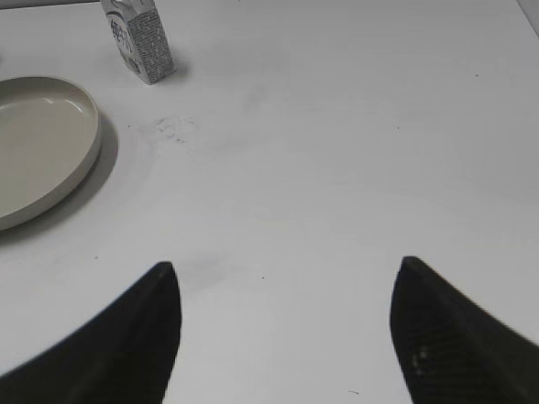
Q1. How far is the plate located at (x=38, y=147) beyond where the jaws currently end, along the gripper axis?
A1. About 356 millimetres along the axis.

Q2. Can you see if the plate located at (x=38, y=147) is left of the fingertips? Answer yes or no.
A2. Yes

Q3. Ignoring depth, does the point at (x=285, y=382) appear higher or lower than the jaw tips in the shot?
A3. The point at (x=285, y=382) is lower in the shot.

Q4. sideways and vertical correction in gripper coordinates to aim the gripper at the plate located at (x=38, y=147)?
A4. Move the gripper 250 millimetres left and 67 millimetres down.

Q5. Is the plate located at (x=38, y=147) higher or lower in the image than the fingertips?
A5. The plate located at (x=38, y=147) is higher in the image.

